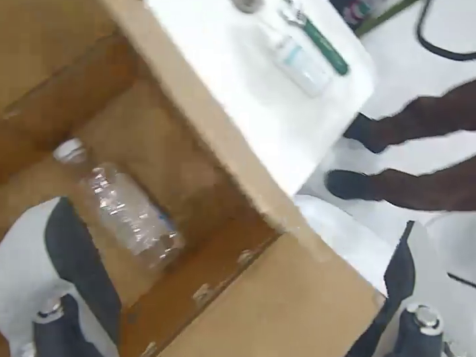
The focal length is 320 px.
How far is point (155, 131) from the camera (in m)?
0.407
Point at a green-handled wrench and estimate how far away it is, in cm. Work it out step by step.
Position in the image: (291, 11)
Endpoints: (281, 2), (348, 70)
Span in the image = sqrt((348 - 281)^2 + (70 - 2)^2) = 95 px
Physical span: about 15.1 cm
Depth = focal length * physical span / span in the image = 320 * 15.1 / 95 = 50.9 cm
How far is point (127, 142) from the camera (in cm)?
39.9
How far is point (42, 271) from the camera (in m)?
0.086
